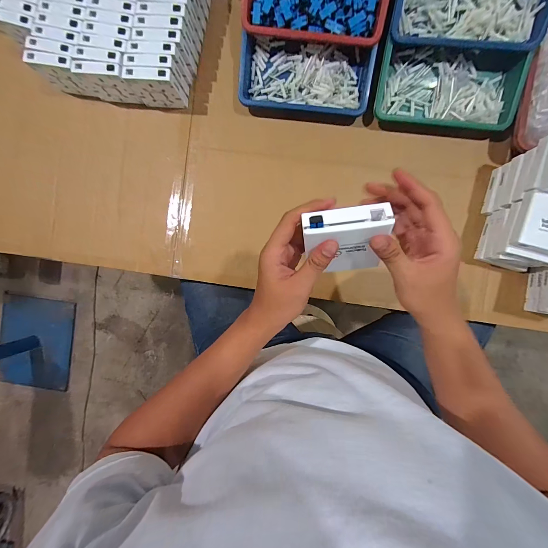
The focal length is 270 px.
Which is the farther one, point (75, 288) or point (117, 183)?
point (75, 288)

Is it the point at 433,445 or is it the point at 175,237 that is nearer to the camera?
the point at 433,445

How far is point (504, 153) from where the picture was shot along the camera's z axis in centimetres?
51.0

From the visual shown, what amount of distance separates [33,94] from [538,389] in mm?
2037

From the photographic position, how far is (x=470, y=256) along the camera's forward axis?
520 millimetres

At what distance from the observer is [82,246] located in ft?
1.854

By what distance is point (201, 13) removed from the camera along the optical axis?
51.2 centimetres

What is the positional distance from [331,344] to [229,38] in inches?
24.11

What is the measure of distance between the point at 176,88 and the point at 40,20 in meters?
0.255

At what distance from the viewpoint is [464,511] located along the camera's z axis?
0.185 m

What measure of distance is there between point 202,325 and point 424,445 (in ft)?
1.403

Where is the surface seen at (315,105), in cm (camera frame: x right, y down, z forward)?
(7.8, -31.6, 50.9)

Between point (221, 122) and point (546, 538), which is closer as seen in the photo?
point (546, 538)

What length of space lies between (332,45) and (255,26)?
139mm

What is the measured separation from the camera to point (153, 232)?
563mm

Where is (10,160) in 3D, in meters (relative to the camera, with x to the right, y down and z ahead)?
(-0.558, -0.240, 0.576)

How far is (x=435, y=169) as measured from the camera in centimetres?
51.2

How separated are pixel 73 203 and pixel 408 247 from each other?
64.5cm

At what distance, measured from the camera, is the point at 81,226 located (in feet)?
1.866

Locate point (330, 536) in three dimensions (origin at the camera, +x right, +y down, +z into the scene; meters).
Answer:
(0.032, 0.151, 0.156)

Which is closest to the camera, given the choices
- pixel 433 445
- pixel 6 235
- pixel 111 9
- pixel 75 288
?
pixel 433 445

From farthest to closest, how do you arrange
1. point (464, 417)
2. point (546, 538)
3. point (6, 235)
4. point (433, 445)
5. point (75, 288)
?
point (75, 288), point (6, 235), point (464, 417), point (433, 445), point (546, 538)

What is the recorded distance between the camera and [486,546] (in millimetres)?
168
